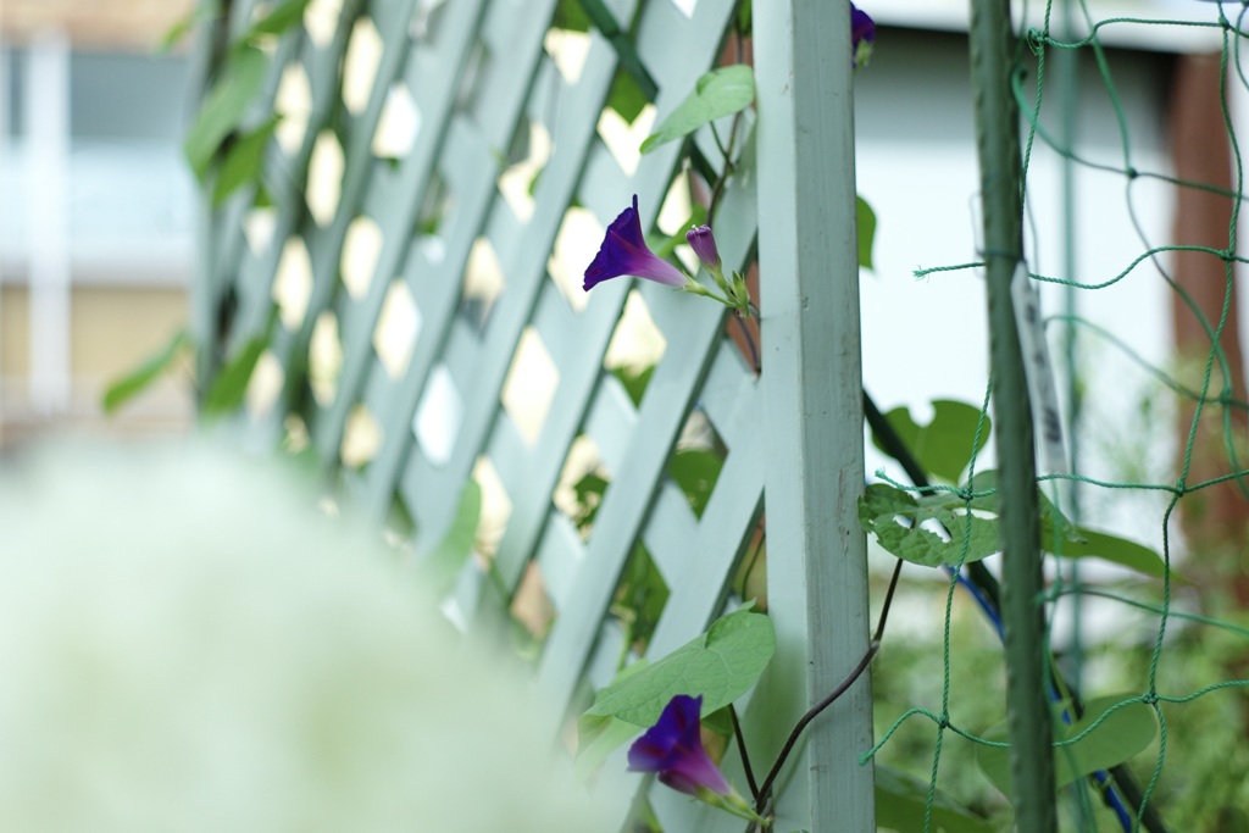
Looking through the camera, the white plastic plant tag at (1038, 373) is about 92.6 centimeters away.
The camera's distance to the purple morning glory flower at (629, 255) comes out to 108.2 centimeters.
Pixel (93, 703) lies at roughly 96.1 centimeters from the camera.
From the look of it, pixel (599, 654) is 131.7 centimeters from the camera.
